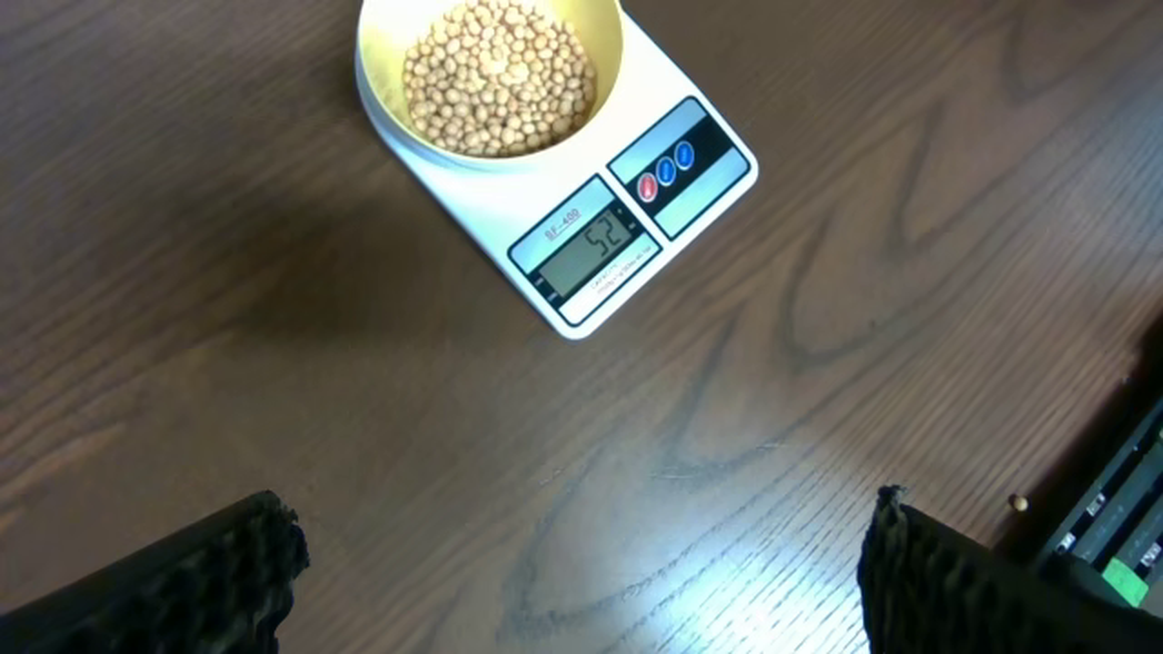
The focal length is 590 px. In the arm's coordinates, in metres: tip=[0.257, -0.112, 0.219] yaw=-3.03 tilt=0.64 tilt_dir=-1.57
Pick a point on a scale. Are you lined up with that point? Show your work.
Scale: at (584, 224)
Where the gripper would land if it went straight down: (548, 466)
Error right in the image ≈ 0.016 m
Error up in the image ≈ 0.128 m
Image right, in the arm's axes = (cos(yaw), sin(yaw)) = (cos(-3.03), sin(-3.03)) = (-0.994, -0.111)
Image up, in the arm's axes = (-sin(yaw), cos(yaw)) = (0.111, -0.994)
Move = error right × image right + error up × image up = 0.016 × (-0.994, -0.111) + 0.128 × (0.111, -0.994) = (-0.002, -0.129) m
Target = tip + move = (0.257, -0.112) + (-0.002, -0.129) = (0.255, -0.241) m
Distance to move = √((-0.002)² + (-0.129)²) = 0.129 m
Lined up (within 0.02 m)? 0.129 ≥ 0.02, so no
